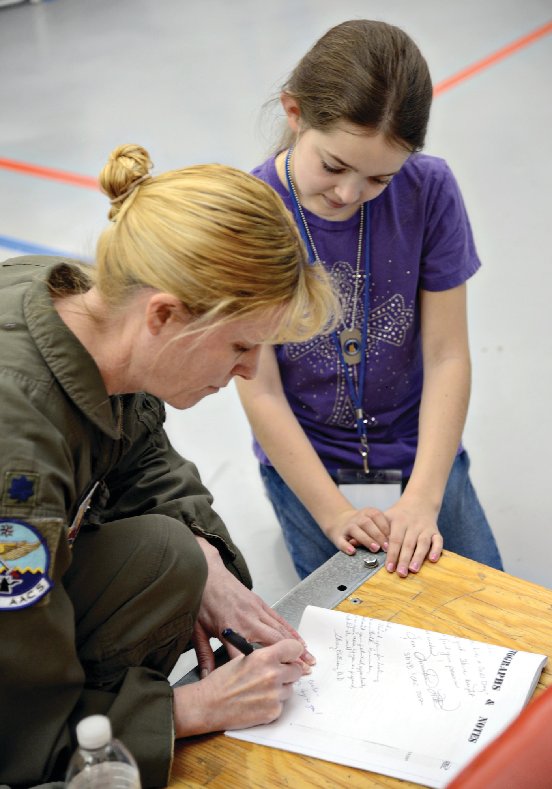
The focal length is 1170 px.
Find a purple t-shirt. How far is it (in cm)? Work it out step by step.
Location: (393, 312)
Endpoints: (334, 468), (422, 156)
Size in the image = sqrt((422 - 334)**2 + (468 - 156)**2) = 324 px
True size ~ 35.8 cm
Depth = focal length * true size / size in the image = 1170 * 35.8 / 324 = 129.3 cm
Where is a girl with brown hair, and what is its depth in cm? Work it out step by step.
Location: (384, 311)
Endpoints: (360, 19), (388, 568)
Size in the image = sqrt((388 - 360)**2 + (568 - 19)**2) = 550 px
True size ~ 59.9 cm
Depth = focal length * true size / size in the image = 1170 * 59.9 / 550 = 127.4 cm
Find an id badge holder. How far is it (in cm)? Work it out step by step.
Location: (371, 487)
Endpoints: (337, 484), (401, 490)
Size in the image = sqrt((401 - 337)**2 + (490 - 484)**2) = 64 px
True size ~ 9.0 cm
Depth = focal length * true size / size in the image = 1170 * 9.0 / 64 = 164.5 cm
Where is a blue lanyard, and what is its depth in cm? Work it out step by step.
Location: (337, 344)
Endpoints: (290, 148), (366, 472)
Size in the image = sqrt((366 - 290)**2 + (472 - 148)**2) = 333 px
True size ~ 37.7 cm
Depth = focal length * true size / size in the image = 1170 * 37.7 / 333 = 132.5 cm
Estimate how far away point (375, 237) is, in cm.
126.8
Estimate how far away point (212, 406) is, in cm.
189.4
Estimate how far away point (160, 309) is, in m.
0.947
